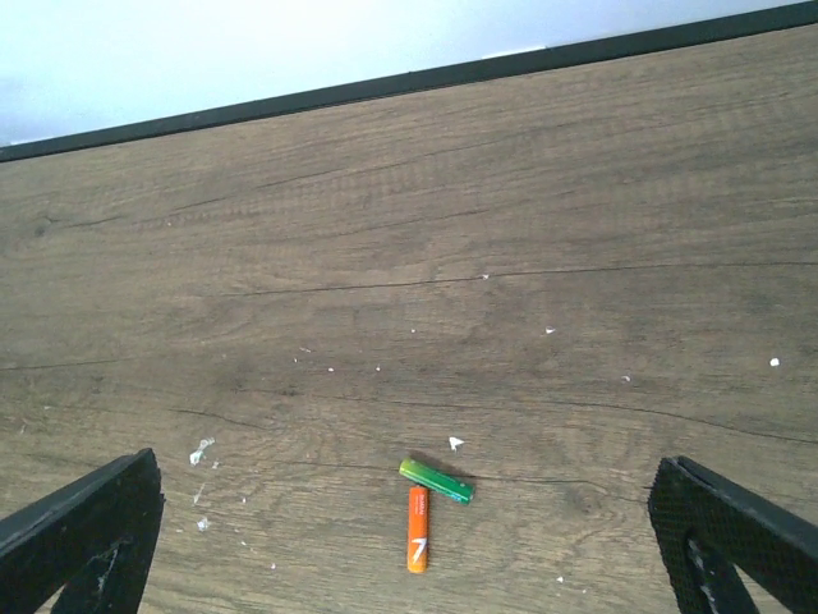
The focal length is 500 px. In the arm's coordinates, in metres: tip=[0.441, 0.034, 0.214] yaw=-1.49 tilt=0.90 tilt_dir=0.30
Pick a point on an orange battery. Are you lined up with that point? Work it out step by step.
Orange battery: pixel (418, 495)
Going straight down, the gripper lands at: (509, 519)
Offset right in the picture ≈ -0.049 m
Offset up in the picture ≈ 0.012 m
Picture right, in the arm's axes = (cos(yaw), sin(yaw)) = (cos(-1.49), sin(-1.49)) = (0.081, -0.997)
Picture up, in the arm's axes = (-sin(yaw), cos(yaw)) = (0.997, 0.081)
Move = offset right · picture right + offset up · picture up = -0.049 · (0.081, -0.997) + 0.012 · (0.997, 0.081) = (0.008, 0.050) m
Target = tip + move = (0.441, 0.034) + (0.008, 0.050) = (0.449, 0.084) m
Distance to move = √(0.008² + 0.050²) = 0.051 m
Lined up (within 0.02 m)? 0.051 ≥ 0.02, so no
